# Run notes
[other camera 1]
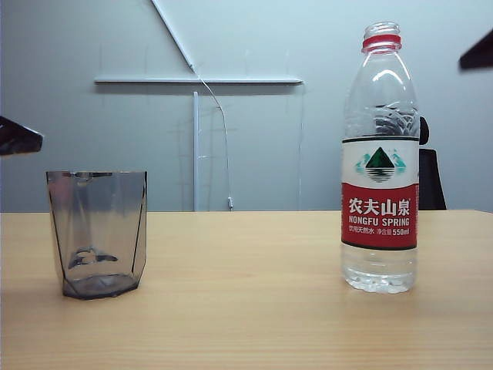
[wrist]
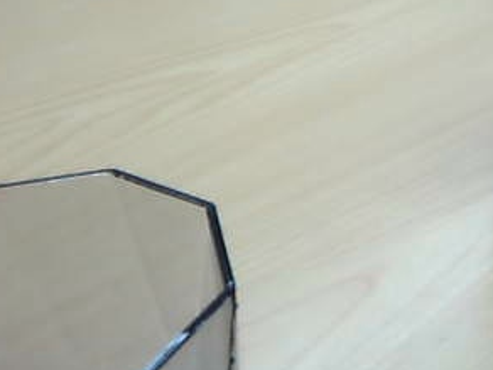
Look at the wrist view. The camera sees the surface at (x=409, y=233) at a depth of 0.334 metres.
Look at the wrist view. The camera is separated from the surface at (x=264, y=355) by 0.284 metres.
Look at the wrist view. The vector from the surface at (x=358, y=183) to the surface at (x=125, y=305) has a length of 0.174 metres.
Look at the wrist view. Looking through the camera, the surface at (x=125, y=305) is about 0.223 metres away.
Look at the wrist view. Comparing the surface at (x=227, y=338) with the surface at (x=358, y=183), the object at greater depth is the surface at (x=358, y=183).
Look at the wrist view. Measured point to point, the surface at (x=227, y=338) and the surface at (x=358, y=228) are 0.179 metres apart.
